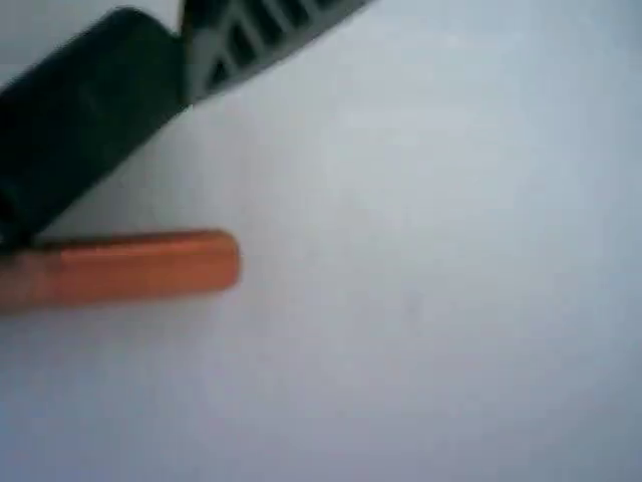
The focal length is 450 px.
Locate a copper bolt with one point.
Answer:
(131, 265)

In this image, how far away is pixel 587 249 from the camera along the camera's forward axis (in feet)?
0.534
